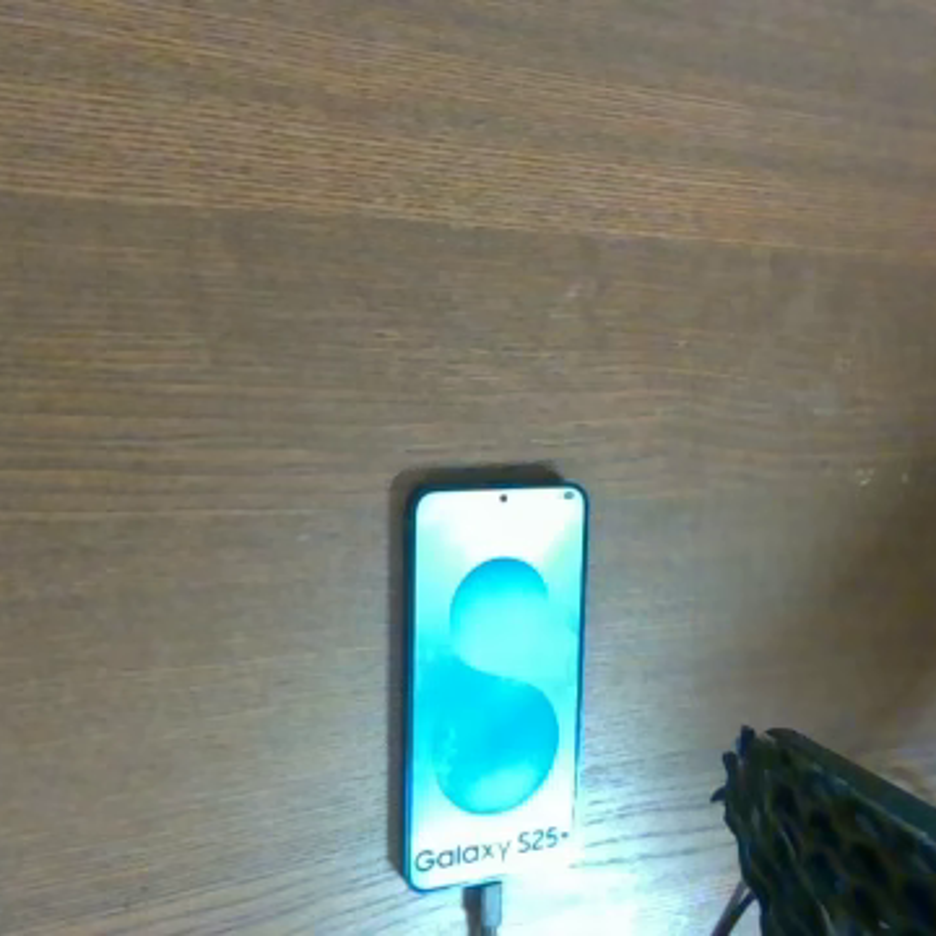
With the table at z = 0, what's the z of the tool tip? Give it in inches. 8.0 inches
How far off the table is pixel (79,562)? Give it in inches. 0.0 inches
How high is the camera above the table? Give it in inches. 11.4 inches
